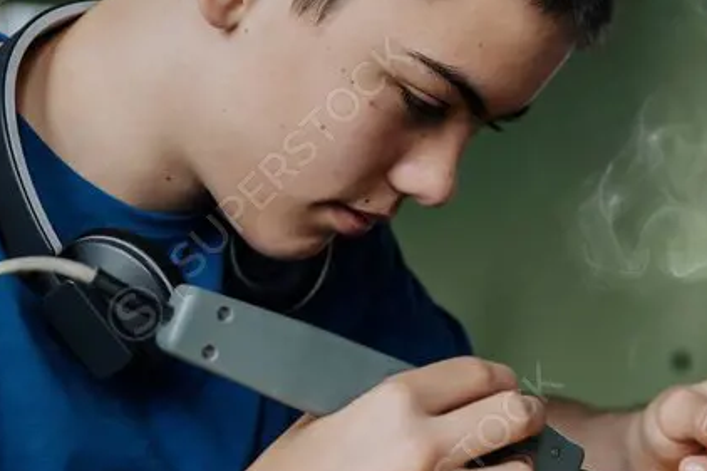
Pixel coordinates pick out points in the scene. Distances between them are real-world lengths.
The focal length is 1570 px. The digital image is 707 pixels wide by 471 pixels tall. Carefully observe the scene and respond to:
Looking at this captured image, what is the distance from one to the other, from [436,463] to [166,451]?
1.09ft

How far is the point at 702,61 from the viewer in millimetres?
6344

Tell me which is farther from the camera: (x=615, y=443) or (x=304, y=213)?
(x=615, y=443)

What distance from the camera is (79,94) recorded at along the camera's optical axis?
119cm

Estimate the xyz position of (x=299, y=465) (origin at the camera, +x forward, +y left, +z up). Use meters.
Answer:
(0.88, 0.03, -0.13)

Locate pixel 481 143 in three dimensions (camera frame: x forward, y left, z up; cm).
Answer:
(585, -48, 35)

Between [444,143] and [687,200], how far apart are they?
18.0ft

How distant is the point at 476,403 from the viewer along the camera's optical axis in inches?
35.6

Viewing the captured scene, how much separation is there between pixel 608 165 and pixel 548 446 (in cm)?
528

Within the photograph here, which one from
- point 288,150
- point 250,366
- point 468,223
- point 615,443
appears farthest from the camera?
point 468,223

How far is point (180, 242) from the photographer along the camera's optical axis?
121 cm

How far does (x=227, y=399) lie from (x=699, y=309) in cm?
539

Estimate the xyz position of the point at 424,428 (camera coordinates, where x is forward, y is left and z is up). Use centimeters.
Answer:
(87, -4, -11)

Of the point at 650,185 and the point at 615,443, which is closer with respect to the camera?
the point at 615,443

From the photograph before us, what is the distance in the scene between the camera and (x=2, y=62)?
112 centimetres

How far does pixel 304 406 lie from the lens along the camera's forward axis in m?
0.93

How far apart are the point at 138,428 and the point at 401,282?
1.45 feet

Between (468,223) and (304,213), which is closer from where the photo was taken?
(304,213)

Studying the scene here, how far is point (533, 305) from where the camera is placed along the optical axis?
19.8ft

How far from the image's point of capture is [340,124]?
1.05 meters

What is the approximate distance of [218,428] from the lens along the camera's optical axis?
118 cm

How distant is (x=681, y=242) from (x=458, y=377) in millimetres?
5563

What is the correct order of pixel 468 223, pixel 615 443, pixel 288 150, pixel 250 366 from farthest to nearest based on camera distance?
pixel 468 223 > pixel 615 443 > pixel 288 150 > pixel 250 366
